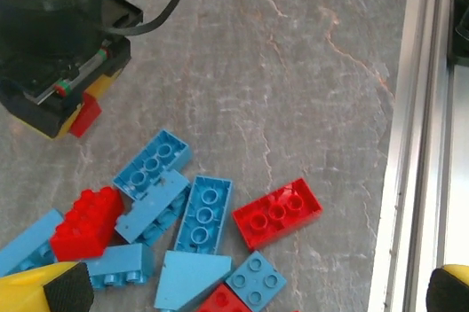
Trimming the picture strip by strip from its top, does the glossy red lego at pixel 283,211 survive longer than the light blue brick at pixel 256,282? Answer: no
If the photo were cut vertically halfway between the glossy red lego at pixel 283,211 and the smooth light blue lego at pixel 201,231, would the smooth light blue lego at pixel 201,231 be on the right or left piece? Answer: left
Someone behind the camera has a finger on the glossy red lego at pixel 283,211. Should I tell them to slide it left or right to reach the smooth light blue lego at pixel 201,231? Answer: left
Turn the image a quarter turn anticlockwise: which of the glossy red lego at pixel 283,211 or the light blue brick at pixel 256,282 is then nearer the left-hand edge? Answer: the glossy red lego
